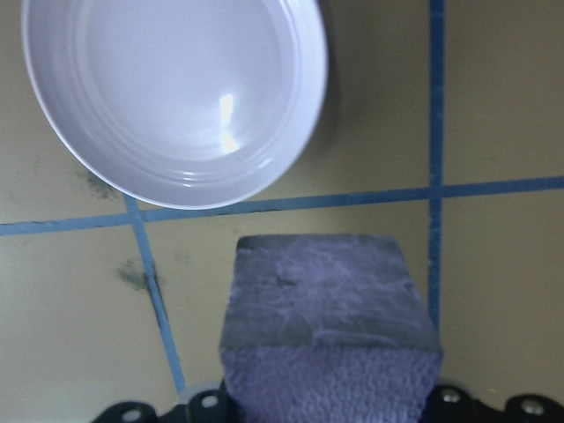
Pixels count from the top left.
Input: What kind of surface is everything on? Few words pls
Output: tan surface with blue grid lines
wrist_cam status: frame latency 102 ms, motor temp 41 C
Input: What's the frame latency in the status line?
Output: 102 ms
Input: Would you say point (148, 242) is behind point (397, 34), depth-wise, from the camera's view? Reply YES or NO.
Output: YES.
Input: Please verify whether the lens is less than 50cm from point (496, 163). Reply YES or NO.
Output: YES.
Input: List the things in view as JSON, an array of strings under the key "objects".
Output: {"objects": ["round white dish", "fuzzy purple-grey block-shaped item", "blue lines", "dark gripper parts"]}
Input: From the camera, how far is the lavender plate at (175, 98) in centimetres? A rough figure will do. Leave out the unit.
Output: 29
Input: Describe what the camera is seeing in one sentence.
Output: A round white dish sits on a tan surface crossed by blue lines, with a fuzzy purple-grey block-shaped item in front of the gripper's dark parts at the bottom edge.
